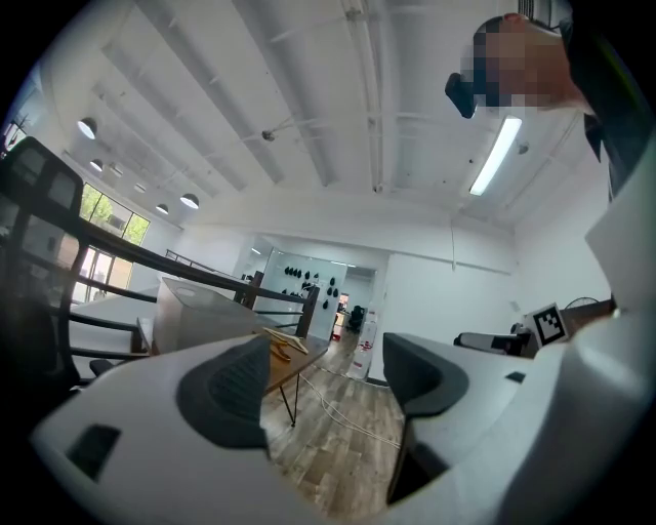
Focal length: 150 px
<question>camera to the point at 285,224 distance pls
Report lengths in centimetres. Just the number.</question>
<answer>326</answer>
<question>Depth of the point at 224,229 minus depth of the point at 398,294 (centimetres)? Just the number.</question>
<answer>168</answer>
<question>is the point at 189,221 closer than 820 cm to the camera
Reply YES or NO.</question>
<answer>YES</answer>
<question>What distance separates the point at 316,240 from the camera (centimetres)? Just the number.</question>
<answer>299</answer>
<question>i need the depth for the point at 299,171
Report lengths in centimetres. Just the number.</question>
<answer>326</answer>
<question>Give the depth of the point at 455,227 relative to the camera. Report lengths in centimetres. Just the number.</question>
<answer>231</answer>
